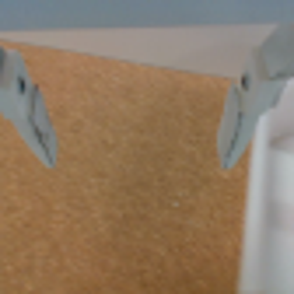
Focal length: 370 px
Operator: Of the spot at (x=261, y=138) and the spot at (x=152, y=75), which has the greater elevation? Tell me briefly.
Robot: It's the spot at (x=261, y=138).
